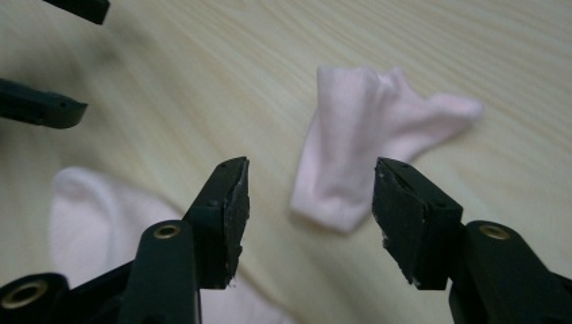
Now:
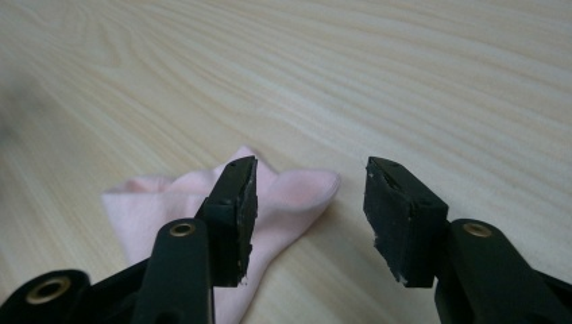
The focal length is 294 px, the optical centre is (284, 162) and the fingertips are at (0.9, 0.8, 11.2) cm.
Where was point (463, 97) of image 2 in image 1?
out of view
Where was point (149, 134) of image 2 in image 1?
[278, 73]
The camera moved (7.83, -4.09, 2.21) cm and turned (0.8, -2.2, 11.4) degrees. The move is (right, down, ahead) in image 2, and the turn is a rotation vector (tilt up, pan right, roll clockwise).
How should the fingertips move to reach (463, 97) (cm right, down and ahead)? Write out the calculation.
In image 1: out of view, so can't triangulate
Estimated depth ≈ 14.8 cm
Right of the camera = (x - centre x) · depth / focal length = (463 - 284) · 14.8 / 294 = 9.0 cm
Down from the camera = (y - centre y) · depth / focal length = (97 - 162) · 14.8 / 294 = -3.3 cm
From the fingertips = (right, down, depth) - fingertips = (9.0, -3.3, 14.8) - (0.9, 0.8, 11.2) = (8.1, -4.1, 3.6) cm
Would the fingertips close on that exact spot? no
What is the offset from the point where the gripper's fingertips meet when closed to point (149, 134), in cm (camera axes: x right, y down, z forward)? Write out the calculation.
In image 1: (278, 73)
Lens distortion: small
With the camera's turn undone = (278, 73) rotated by (-0.8, 2.2, -11.4) degrees = (272, 79)
Disparity in x = 272 - 149 = 123 px
Pixels from centre = 272 - 284 = -12 px
Depth = (focal length · move right - pixels from centre · move ahead) / disparity = (294 · 7.83 - (-12) · 2.21) / 123 = (2302.02 - (-26.52)) / 123 = 2328.54 / 123 = 18.9 cm
Right of the camera = (x - centre x) · depth / focal length = (149 - 284) · 18.9 / 294 = -8.7 cm
Down from the camera = (y - centre y) · depth / focal length = (134 - 162) · 18.9 / 294 = -1.8 cm
From the fingertips = (right, down, depth) - fingertips = (-8.7, -1.8, 18.9) - (0.9, 0.8, 11.2) = (-9.6, -2.6, 7.7) cm
Would the fingertips close on that exact spot? no
